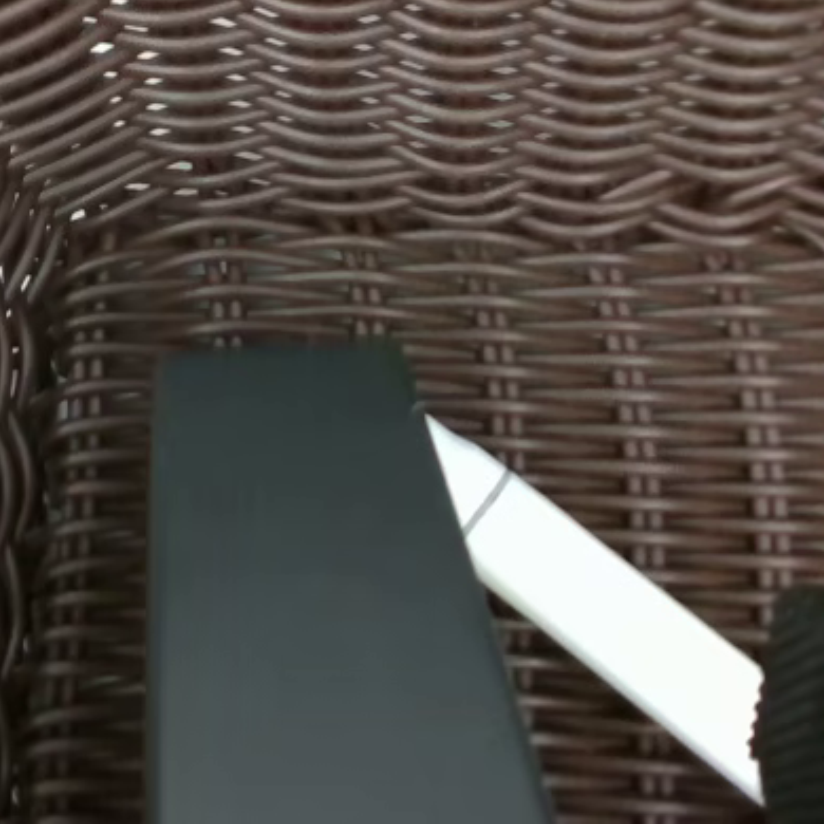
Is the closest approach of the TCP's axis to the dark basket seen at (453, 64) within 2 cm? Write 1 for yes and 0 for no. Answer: 0
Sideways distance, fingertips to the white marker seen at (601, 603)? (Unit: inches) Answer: right: 1.7
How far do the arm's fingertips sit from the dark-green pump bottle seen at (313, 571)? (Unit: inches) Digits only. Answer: 0.3
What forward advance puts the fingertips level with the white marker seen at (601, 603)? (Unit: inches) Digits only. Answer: 2.2
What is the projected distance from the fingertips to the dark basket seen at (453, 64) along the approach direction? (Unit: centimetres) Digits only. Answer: 8.5
